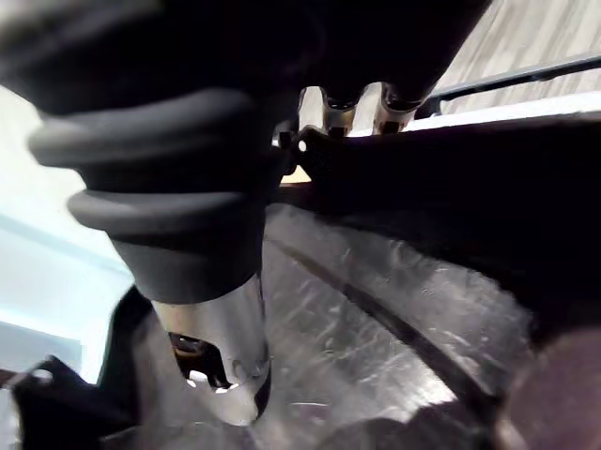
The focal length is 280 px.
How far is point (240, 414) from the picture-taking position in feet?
0.247

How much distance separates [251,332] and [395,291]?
77 millimetres

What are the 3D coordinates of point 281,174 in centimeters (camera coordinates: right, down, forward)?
(-0.2, -1.2, 5.7)

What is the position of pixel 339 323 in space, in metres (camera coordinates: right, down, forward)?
(0.021, 0.040, 0.130)

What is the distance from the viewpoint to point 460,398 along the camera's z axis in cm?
9.2

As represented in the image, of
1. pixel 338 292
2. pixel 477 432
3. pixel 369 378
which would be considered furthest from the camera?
pixel 338 292

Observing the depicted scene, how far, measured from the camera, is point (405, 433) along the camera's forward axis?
0.094m

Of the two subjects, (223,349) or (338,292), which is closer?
(223,349)

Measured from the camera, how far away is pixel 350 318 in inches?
5.03

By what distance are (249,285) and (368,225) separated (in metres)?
0.096

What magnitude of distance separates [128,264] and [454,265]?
0.372 ft

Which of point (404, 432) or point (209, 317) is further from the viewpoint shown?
point (404, 432)

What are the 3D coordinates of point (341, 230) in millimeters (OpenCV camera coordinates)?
(26, -3, 154)

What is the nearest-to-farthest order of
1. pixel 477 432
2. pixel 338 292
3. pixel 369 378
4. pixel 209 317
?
1. pixel 209 317
2. pixel 477 432
3. pixel 369 378
4. pixel 338 292

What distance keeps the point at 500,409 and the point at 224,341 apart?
3.43 inches

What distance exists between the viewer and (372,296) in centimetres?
12.7

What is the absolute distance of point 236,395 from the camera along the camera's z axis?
7.1cm

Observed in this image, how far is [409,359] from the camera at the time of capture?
0.106 m

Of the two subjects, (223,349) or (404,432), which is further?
(404,432)

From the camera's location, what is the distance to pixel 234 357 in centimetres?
6.7

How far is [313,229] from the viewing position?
16.6 centimetres

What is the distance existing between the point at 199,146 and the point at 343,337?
0.353 feet

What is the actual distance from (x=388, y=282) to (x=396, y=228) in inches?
1.04
